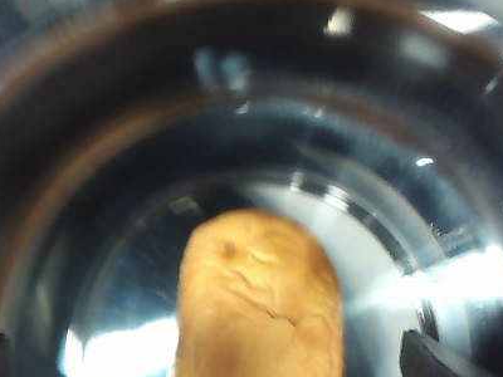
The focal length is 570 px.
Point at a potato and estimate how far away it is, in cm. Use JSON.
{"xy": [257, 357], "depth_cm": 14.8}
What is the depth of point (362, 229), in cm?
20.4
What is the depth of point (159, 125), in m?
0.200
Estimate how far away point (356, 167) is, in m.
0.200
